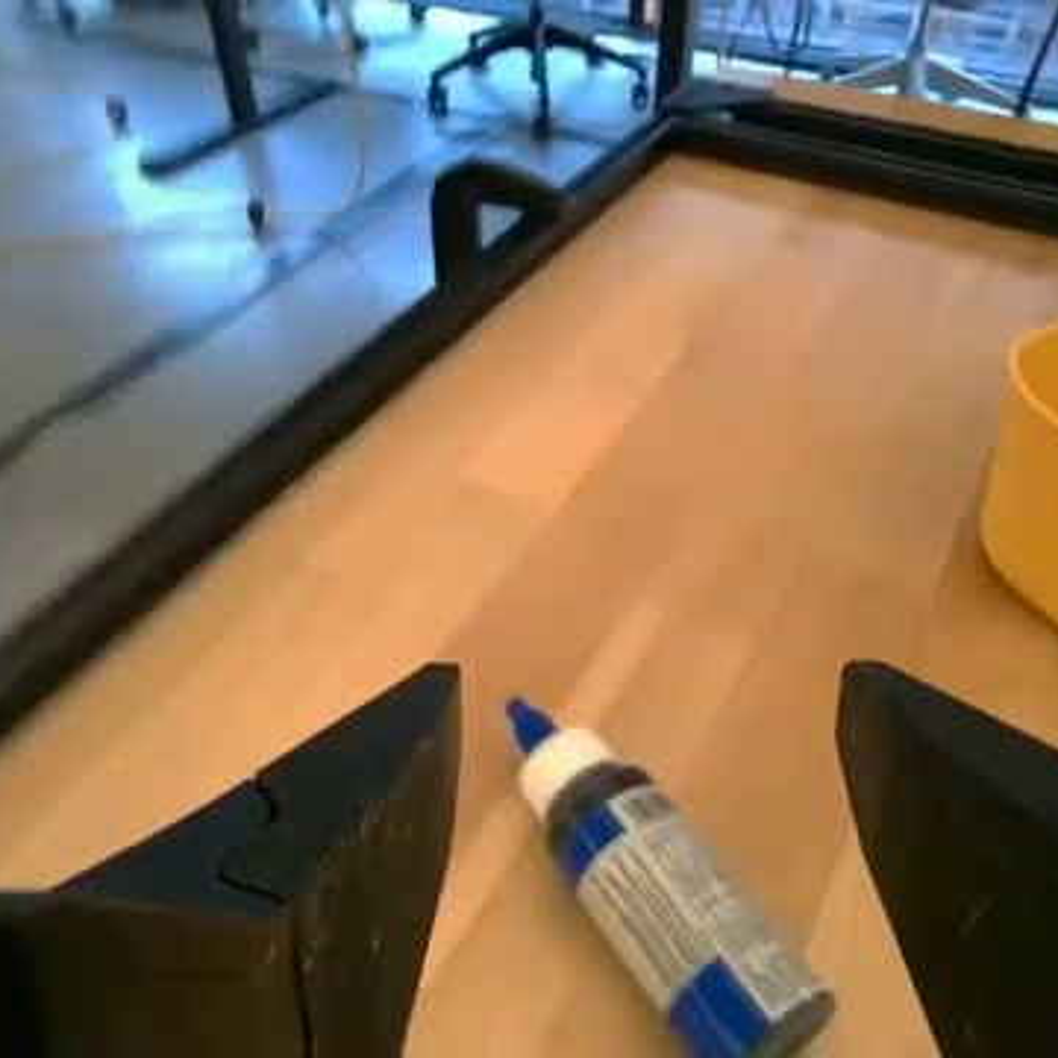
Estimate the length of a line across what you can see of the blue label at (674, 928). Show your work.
True size ≈ 3.0 cm
Opposite edges: (630, 965), (728, 885)
Size in pixels = √((728 − 630)² + (965 − 885)²) = 127 px
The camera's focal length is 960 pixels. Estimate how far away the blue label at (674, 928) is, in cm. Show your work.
Depth = focal length × true size / size in pixels = 960 × 3.0 / 127 = 22.7 cm
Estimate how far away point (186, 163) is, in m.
2.531
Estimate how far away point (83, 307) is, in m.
2.006
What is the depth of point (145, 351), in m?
1.876
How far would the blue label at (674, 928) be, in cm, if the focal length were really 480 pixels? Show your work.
Depth = focal length × true size / size in pixels = 480 × 3.0 / 127 = 11.3 cm
